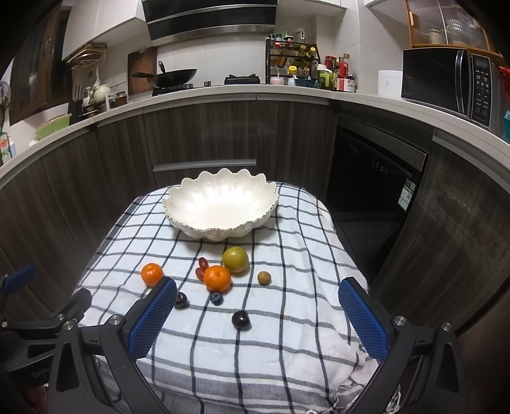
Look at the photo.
For the black wok to be deleted by the crop, which half of the frame should be trimmed off, left or right? Format: JSON
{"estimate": "left"}
If the photo were a map with north at the top, would the green-yellow fruit seen at (234, 259) be north of the black wok? Format: JSON
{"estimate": "no"}
